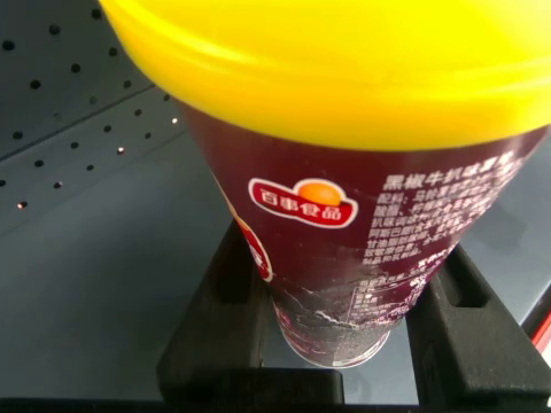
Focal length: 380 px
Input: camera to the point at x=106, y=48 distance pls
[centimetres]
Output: Its depth is about 23.6 cm.
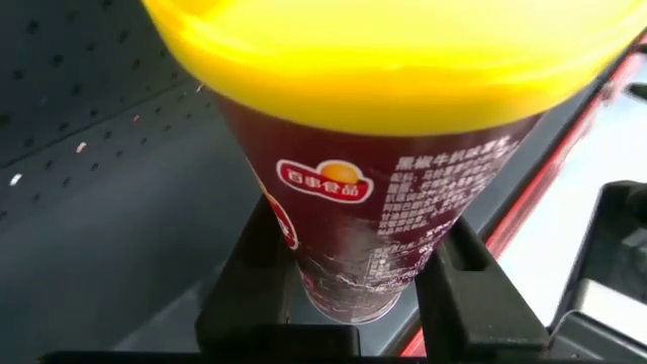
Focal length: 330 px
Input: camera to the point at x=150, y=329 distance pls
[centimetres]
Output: Its depth is about 23.5 cm.
